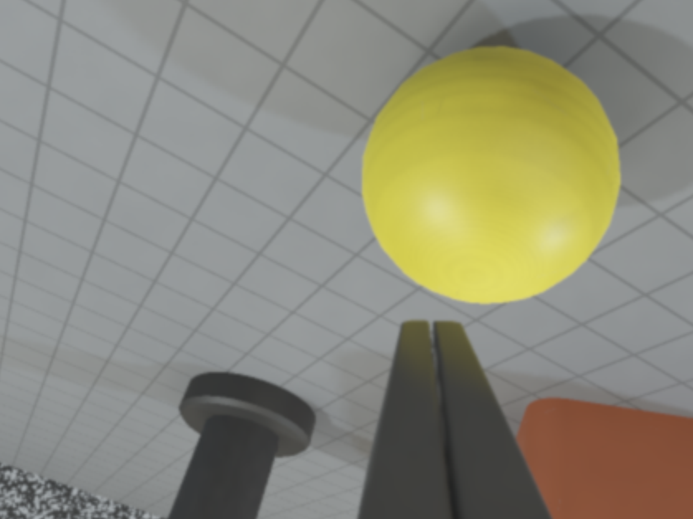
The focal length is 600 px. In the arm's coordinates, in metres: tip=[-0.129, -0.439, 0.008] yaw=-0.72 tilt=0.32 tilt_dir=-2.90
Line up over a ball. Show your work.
Ball: at (490, 174)
Going straight down, the gripper lands at: (451, 203)
Gap right in the picture ≈ 0.008 m
Gap up in the picture ≈ 0.007 m
Picture right, in the arm's axes = (cos(yaw), sin(yaw)) = (cos(-0.72), sin(-0.72)) = (0.752, -0.659)
Picture up, in the arm's axes = (-sin(yaw), cos(yaw)) = (0.659, 0.752)
Move = gap right × picture right + gap up × picture up = 0.008 × (0.752, -0.659) + 0.007 × (0.659, 0.752) = (0.011, 0.000) m
Target = tip + move = (-0.129, -0.439) + (0.011, 0.000) = (-0.118, -0.439) m
Distance to move = √(0.011² + 0.000²) = 0.011 m
Lined up before moving (within 0.02 m)? 0.011 < 0.02, so yes
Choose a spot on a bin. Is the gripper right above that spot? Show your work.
Bin: at (660, 485)
Going straight down, the gripper lands at: (451, 203)
Gap right in the picture ≈ 0.118 m
Gap up in the picture ≈ -0.193 m
Picture right, in the arm's axes = (cos(yaw), sin(yaw)) = (cos(-0.72), sin(-0.72)) = (0.752, -0.659)
Picture up, in the arm's axes = (-sin(yaw), cos(yaw)) = (0.659, 0.752)
Move = gap right × picture right + gap up × picture up = 0.118 × (0.752, -0.659) + (-0.193) × (0.659, 0.752) = (-0.038, -0.223) m
Target = tip + move = (-0.129, -0.439) + (-0.038, -0.223) = (-0.167, -0.662) m
Distance to move = √((-0.038)² + (-0.223)²) = 0.226 m
Lined up (within 0.02 m)? 0.226 ≥ 0.02, so no
